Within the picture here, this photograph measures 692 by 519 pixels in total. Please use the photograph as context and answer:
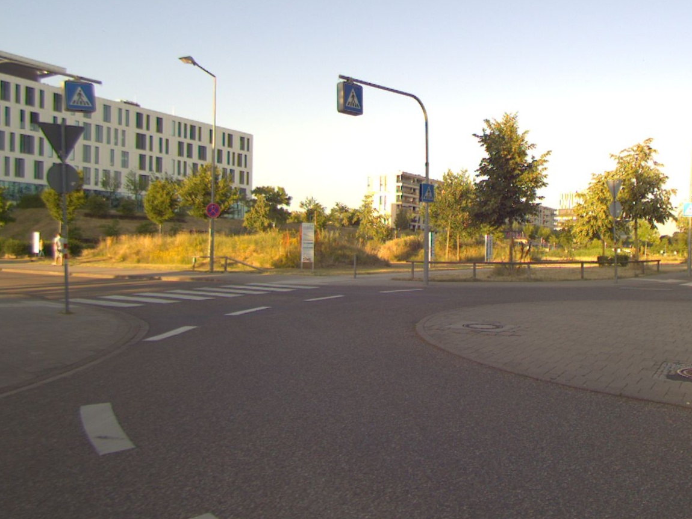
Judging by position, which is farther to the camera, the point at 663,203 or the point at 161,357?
the point at 663,203

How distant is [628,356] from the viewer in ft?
24.6

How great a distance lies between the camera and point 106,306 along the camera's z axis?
559 inches

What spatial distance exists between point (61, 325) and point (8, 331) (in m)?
1.03

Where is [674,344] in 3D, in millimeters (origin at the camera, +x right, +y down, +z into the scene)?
(4845, 1200, 8293)

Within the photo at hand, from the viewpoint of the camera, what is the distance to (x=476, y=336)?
9.09 m

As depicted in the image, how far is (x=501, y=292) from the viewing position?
55.4 feet

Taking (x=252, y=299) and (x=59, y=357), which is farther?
(x=252, y=299)

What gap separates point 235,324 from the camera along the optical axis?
36.7ft

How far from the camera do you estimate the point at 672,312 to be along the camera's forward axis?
11978mm

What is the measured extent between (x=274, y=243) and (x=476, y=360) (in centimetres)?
2777

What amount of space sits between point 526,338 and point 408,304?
505 centimetres

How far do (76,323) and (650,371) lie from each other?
9.74 meters

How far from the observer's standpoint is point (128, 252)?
39357mm

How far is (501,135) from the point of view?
80.4 feet

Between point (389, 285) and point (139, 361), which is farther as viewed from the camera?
point (389, 285)

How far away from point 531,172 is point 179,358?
19566 mm

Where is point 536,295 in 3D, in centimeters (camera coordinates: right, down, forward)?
(529, 97, 1598)

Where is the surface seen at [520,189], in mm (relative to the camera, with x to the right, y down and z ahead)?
(7449, -2883, 24715)

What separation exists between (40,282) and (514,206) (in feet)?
60.1

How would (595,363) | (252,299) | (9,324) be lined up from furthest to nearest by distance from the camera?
1. (252,299)
2. (9,324)
3. (595,363)

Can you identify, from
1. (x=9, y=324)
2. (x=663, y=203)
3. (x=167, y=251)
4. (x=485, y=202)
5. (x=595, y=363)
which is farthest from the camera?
(x=167, y=251)

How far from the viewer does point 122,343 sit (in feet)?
31.2
